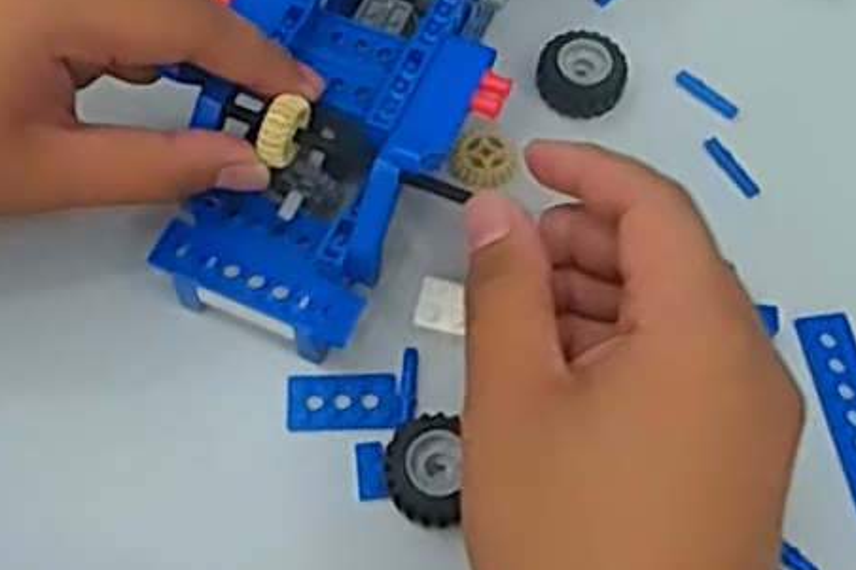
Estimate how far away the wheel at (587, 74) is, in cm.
40.1
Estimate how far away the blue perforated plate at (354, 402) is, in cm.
34.6
